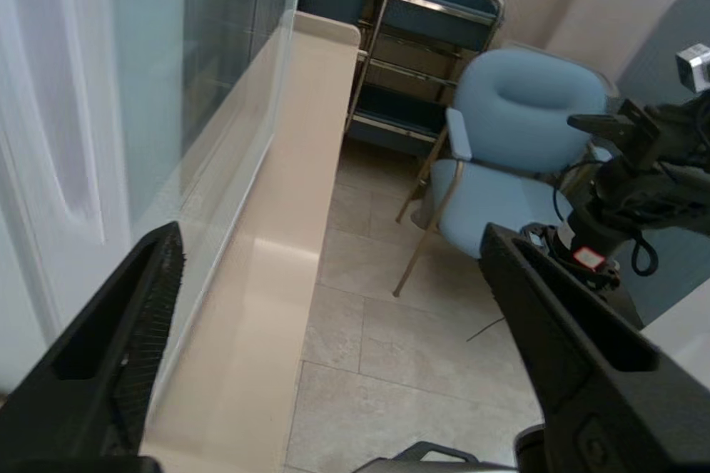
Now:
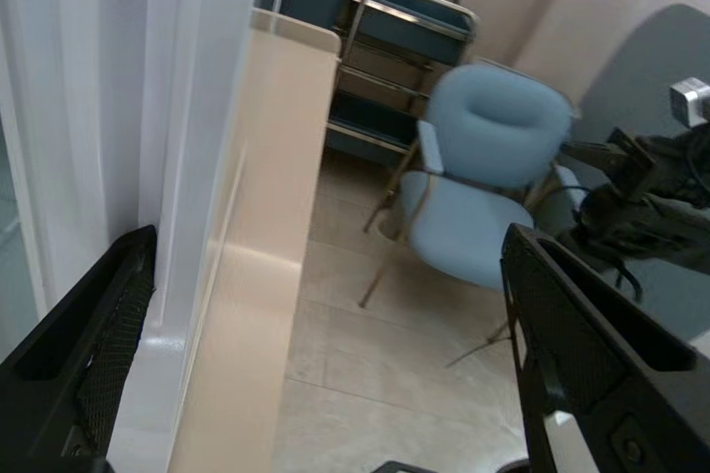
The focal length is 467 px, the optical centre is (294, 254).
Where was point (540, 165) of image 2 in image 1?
[575, 147]
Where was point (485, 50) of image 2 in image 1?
[515, 33]
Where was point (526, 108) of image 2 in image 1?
[558, 89]
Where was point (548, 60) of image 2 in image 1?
[582, 40]
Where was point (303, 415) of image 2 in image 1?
[339, 400]
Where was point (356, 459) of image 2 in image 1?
[392, 443]
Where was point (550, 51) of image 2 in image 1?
[584, 30]
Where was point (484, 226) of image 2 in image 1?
[516, 211]
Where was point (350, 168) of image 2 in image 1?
[382, 161]
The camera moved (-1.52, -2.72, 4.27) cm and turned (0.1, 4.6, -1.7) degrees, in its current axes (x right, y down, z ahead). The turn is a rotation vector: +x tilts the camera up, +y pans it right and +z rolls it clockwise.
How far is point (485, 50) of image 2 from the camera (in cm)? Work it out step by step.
Match in image 1: (515, 33)
Lens distortion: small
Corrected for the turn = (515, 33) rotated by (-0.1, -4.6, 1.7) degrees = (477, 47)
Parallax in x = 477 − 485 = -8 px, too small to triangulate
Depth ≈ 200.9 cm
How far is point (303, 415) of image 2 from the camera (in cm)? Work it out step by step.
Match in image 1: (339, 400)
Lens distortion: small
Corrected for the turn = (339, 400) rotated by (-0.1, -4.6, 1.7) degrees = (297, 401)
Parallax in y = 401 − 415 = -14 px
Pixels from centre = 401 − 254 = 147 px
Depth = (focal length × move down − pixels from centre × move ahead) / parallax = (467 × (-2.72) − 147 × 4.27) / (-14) = (-1270.24 − 627.69) / (-14) = -1897.93 / (-14) = 135.6 cm
